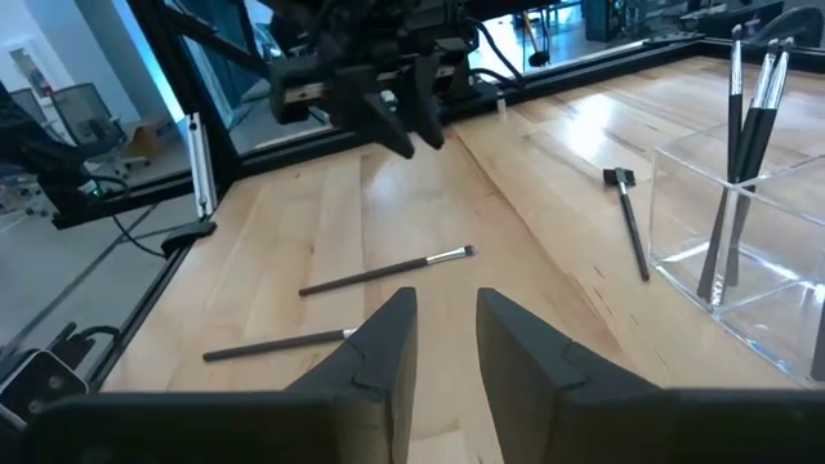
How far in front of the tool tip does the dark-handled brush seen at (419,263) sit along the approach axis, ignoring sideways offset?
roughly 20.3cm

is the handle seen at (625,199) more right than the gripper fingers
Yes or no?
yes

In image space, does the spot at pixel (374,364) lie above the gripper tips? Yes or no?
no

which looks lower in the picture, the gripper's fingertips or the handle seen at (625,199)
the gripper's fingertips

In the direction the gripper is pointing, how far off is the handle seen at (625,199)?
roughly 22.9cm

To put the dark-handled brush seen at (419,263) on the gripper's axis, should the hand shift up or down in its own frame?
down

